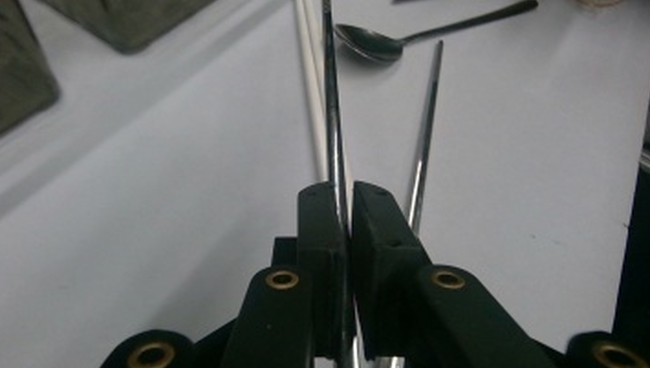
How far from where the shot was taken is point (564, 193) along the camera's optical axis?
0.214m

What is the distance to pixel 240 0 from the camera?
24.3cm

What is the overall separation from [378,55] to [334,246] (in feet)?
0.566

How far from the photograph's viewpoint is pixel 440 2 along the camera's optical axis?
0.931 feet

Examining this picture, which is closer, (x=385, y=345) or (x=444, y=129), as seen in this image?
(x=385, y=345)

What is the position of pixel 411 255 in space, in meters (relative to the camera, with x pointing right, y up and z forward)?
(0.016, -0.014, 0.076)

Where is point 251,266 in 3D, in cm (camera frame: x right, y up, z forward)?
(-3.0, -3.3, 15.9)

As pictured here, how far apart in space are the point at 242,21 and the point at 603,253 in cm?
22.9

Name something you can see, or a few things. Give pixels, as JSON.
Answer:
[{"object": "thin metal chopstick", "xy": [332, 107]}]

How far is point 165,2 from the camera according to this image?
202 mm

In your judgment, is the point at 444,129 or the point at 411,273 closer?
the point at 411,273

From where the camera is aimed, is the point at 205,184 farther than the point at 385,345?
Yes

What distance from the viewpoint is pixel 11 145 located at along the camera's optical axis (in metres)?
0.164

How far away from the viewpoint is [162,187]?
0.169m

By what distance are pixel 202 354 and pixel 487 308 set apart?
0.045 meters

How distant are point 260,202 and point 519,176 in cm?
13.7

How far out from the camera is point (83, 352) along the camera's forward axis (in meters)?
0.131

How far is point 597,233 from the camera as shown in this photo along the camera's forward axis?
0.204m
